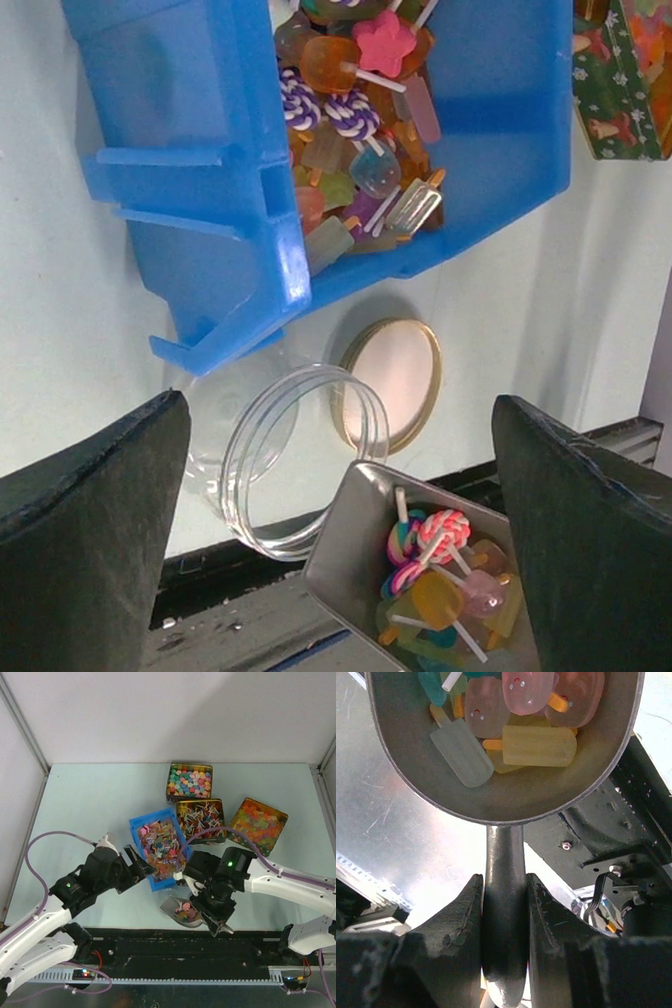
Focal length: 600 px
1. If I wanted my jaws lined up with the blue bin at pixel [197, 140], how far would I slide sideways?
Left by 1.5 in
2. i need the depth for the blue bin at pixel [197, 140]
Approx. 6.4 in
